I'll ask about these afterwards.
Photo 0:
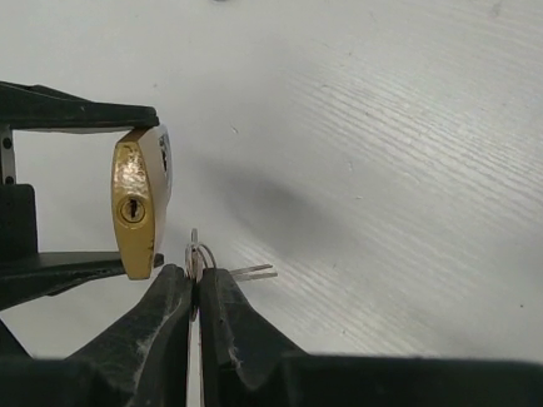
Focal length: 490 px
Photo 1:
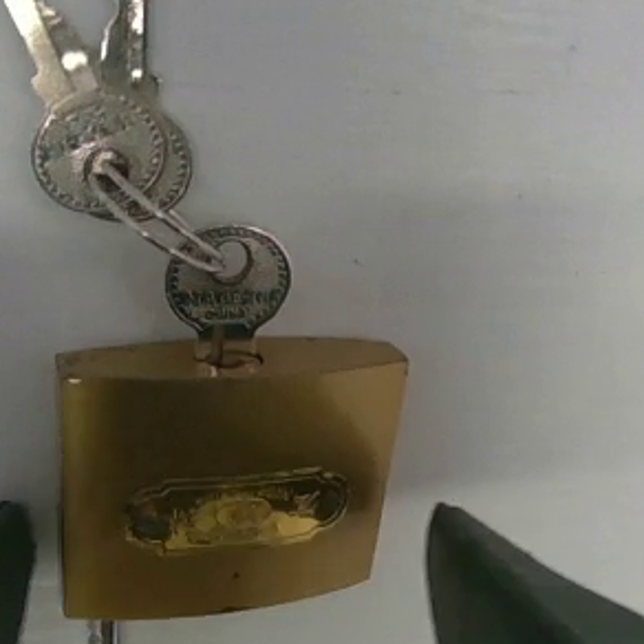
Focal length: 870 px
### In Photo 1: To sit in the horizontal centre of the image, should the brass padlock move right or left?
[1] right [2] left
1

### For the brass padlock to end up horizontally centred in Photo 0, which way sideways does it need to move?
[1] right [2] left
1

